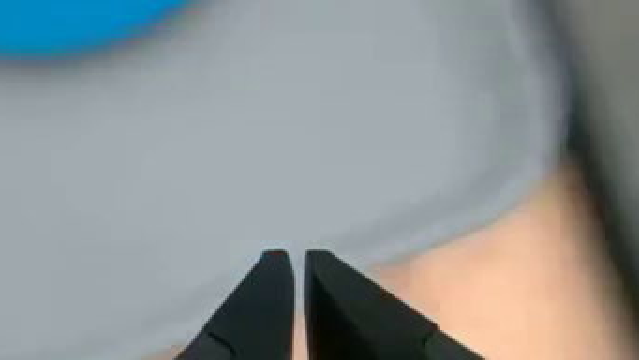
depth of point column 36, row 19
25.8 centimetres
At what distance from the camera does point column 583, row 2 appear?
31.9 centimetres
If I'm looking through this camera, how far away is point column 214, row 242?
28.8 centimetres
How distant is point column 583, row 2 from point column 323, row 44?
12.7 centimetres
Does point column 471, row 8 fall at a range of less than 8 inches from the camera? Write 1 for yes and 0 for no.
0
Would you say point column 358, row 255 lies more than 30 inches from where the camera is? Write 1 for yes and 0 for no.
0
